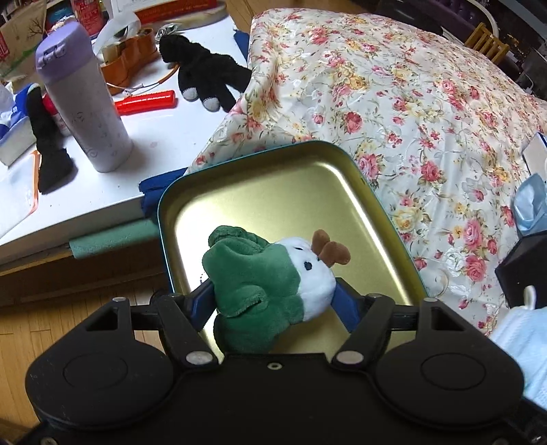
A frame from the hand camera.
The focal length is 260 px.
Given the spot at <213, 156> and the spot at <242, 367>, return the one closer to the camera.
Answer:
the spot at <242, 367>
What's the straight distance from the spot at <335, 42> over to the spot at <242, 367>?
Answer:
about 37.8 cm
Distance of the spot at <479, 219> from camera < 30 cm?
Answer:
yep
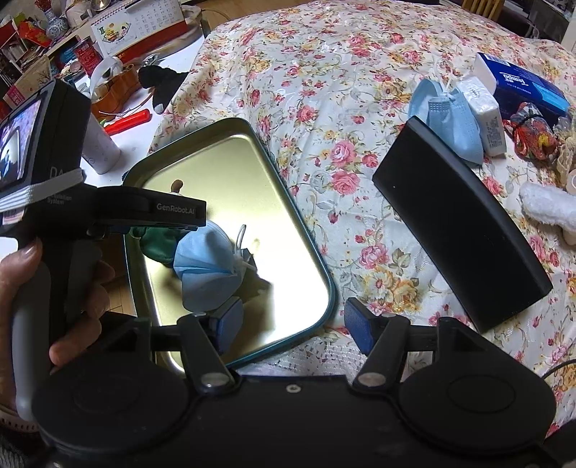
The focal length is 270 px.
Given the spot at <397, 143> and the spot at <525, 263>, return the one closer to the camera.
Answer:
the spot at <525, 263>
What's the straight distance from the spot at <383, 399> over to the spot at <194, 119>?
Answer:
about 38.3 cm
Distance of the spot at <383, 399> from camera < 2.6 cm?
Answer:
nope
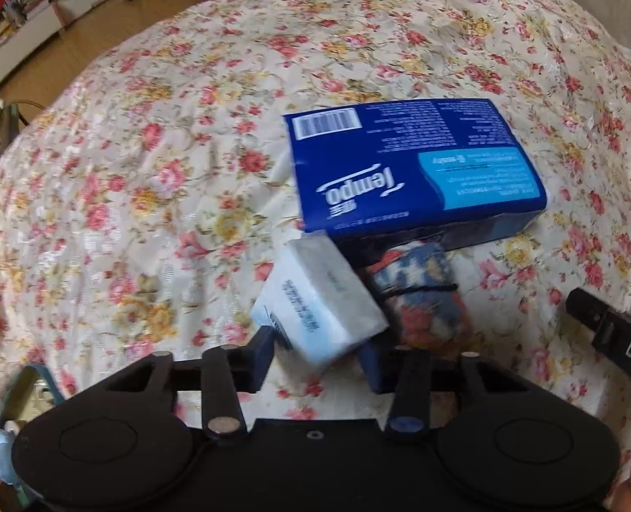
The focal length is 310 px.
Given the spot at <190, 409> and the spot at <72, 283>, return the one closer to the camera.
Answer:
the spot at <190, 409>
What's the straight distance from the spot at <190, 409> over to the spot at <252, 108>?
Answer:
about 23.5 cm
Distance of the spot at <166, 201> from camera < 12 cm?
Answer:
nope
